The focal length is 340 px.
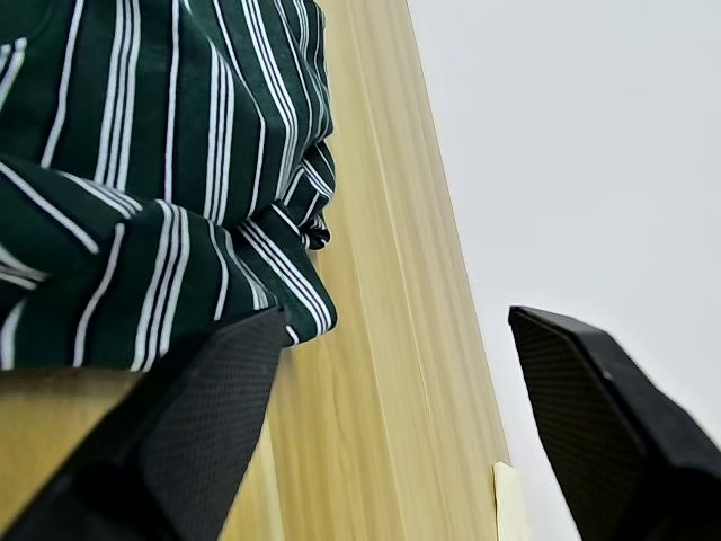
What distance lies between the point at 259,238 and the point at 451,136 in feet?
2.12

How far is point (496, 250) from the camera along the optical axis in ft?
2.22

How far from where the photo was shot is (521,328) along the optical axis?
0.300 feet

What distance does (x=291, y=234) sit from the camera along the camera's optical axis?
19.8 cm

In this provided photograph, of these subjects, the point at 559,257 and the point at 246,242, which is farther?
the point at 559,257

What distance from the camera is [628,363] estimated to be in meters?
0.06

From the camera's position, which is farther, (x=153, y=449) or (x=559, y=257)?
(x=559, y=257)

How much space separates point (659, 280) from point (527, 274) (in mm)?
203

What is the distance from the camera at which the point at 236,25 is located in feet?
0.62

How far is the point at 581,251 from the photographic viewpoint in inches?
24.37

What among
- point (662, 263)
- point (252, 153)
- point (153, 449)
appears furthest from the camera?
point (662, 263)

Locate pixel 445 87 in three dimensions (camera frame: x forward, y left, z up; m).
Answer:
(0.718, -0.163, 0.422)

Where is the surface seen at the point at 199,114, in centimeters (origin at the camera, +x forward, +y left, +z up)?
(14.2, 7.0, 7.2)

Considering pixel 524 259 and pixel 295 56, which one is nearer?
pixel 295 56

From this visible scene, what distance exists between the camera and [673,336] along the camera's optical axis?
566 millimetres

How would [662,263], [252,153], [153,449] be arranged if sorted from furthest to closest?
[662,263] > [252,153] > [153,449]

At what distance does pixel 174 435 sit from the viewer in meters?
0.06

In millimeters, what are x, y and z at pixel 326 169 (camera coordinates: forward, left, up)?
(258, 31, 90)

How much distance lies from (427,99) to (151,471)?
826mm

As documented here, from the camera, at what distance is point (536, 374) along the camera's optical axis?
0.08m

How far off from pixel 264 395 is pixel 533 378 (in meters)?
0.07

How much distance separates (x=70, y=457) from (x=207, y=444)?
2.1 cm
